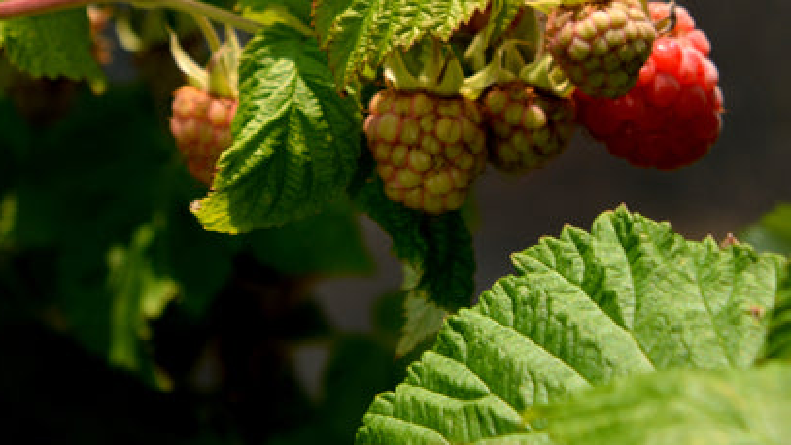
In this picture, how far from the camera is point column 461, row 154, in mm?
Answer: 263 millimetres
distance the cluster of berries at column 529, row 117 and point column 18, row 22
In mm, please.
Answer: 76 millimetres
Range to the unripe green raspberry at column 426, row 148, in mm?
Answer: 261 millimetres
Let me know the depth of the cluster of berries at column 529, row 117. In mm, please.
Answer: 263 millimetres
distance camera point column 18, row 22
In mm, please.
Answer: 285 millimetres
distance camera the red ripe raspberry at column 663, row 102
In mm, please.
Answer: 268 millimetres
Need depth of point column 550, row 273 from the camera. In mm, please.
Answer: 263 millimetres
